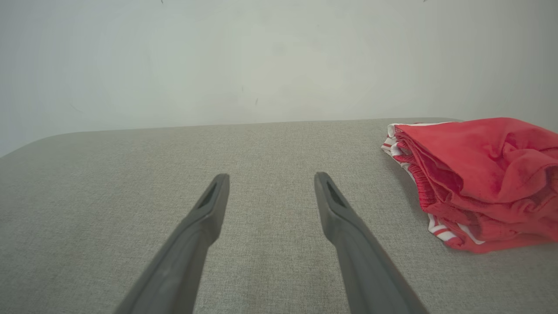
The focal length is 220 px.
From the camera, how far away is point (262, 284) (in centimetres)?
17.4

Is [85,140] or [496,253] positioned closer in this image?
[496,253]

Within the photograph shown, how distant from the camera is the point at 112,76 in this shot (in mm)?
567

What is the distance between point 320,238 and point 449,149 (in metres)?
0.148

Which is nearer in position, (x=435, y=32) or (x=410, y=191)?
(x=410, y=191)

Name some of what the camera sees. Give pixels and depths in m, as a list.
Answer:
- garment (479, 174): 0.169 m

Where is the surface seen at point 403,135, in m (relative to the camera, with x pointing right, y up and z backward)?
(0.140, 0.042, -0.237)

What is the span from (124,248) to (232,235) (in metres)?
0.110

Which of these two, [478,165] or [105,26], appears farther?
[105,26]

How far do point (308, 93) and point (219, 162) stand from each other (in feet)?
1.135

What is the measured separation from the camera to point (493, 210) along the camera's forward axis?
15.9cm

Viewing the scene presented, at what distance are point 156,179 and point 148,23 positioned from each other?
44.2cm

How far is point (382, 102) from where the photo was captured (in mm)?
540

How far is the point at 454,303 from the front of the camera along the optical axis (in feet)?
0.499

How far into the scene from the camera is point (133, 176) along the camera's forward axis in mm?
297

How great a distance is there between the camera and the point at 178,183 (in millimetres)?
276

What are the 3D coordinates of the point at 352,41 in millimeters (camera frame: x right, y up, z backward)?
(165, 298, -473)

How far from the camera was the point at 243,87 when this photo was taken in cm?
55.4
